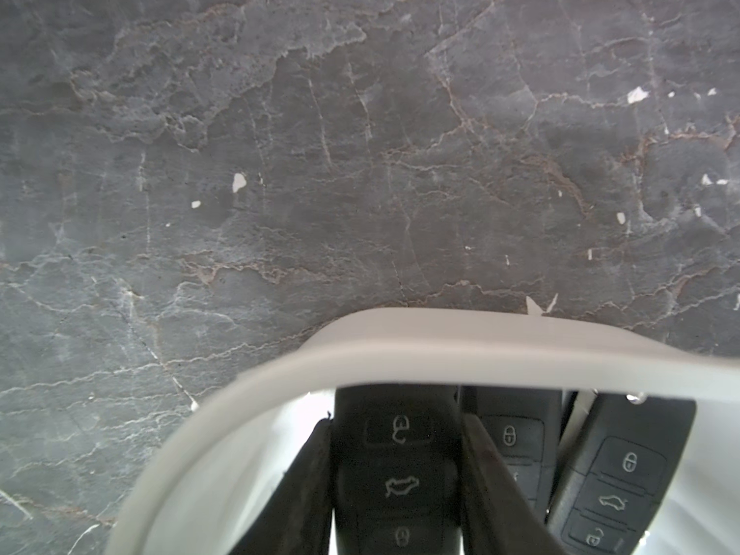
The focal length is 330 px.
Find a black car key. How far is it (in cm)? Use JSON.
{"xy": [618, 469], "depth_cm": 10.2}
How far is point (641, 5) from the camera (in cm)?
10.6
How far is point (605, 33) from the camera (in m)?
0.107
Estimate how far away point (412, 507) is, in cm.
7.3
